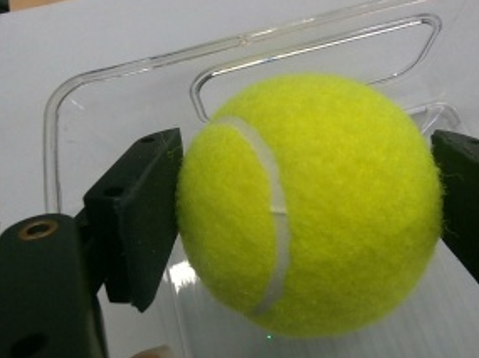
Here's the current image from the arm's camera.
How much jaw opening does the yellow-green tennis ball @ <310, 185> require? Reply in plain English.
Somewhere near 7 cm.
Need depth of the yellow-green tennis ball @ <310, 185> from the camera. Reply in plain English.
8 cm.
